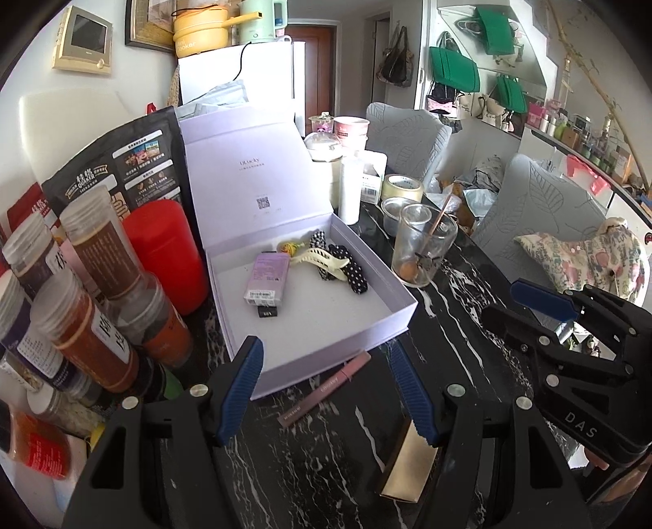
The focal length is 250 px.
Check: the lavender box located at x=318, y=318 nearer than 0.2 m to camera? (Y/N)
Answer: N
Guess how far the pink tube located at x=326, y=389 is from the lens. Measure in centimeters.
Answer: About 25.1 cm from the camera.
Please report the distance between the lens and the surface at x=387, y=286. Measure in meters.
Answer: It's about 0.328 m away.
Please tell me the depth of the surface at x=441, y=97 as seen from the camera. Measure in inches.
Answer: Roughly 54.9 in.
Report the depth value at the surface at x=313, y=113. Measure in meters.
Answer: Close to 3.225 m.
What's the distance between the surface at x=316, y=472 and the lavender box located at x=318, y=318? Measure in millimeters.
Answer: Best guess: 196 mm.
